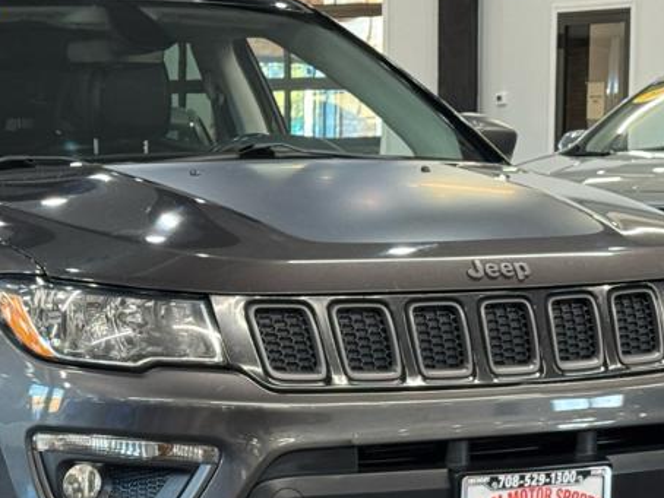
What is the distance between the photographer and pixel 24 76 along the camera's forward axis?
15.0ft

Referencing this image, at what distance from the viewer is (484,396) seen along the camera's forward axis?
3672 mm

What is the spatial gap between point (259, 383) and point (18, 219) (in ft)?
2.02

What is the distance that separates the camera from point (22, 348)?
3.61m

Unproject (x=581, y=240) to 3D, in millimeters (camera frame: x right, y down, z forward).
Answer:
(471, -15, 3973)

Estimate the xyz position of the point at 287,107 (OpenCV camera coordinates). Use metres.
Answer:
(-0.11, -0.34, 4.95)

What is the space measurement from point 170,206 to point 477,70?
18.0 m

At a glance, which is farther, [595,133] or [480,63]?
[480,63]

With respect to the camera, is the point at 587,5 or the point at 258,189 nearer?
the point at 258,189

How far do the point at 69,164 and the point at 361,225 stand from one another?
797 mm

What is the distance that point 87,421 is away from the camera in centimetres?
351

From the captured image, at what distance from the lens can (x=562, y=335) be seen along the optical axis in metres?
3.85

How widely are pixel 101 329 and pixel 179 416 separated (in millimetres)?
231

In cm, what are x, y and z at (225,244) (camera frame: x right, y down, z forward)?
(-19, -1, 368)

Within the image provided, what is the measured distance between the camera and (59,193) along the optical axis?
4005 mm

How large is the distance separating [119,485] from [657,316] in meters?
1.10

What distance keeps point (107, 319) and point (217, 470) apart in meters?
0.34

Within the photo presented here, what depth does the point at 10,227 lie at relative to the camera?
3.81 m

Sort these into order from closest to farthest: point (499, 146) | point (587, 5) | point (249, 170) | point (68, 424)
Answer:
point (68, 424)
point (249, 170)
point (499, 146)
point (587, 5)

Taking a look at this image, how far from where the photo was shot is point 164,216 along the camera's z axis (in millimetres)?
3818

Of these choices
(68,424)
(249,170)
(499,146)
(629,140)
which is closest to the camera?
(68,424)

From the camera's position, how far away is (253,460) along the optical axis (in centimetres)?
348

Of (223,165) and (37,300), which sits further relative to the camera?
(223,165)
